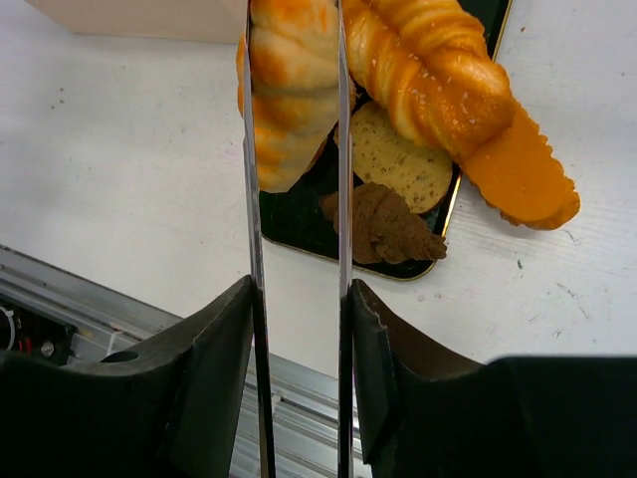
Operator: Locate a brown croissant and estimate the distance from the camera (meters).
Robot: (383, 224), 0.307 metres
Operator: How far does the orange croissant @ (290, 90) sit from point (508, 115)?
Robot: 0.183 metres.
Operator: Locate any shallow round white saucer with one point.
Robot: I can't tell, because I don't see any shallow round white saucer.
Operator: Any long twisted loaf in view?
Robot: Yes.
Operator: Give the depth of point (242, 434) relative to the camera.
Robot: 0.411 metres.
